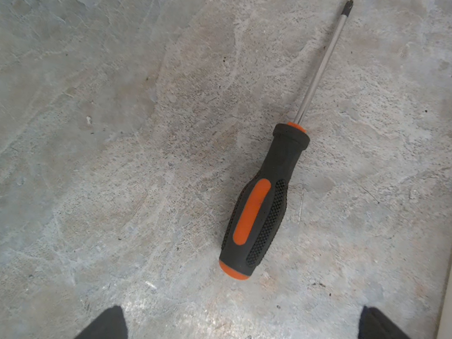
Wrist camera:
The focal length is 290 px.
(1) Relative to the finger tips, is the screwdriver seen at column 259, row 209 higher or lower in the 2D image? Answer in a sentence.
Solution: The screwdriver seen at column 259, row 209 is higher in the 2D image.
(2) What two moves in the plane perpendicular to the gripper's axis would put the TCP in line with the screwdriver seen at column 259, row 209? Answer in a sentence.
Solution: The sideways and vertical offset from the gripper's axis to the screwdriver seen at column 259, row 209 is 0.3 inches right and 0.8 inches down.
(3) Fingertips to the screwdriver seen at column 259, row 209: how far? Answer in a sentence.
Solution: Right now, the screwdriver seen at column 259, row 209 is 3.0 inches from the gripper tips.
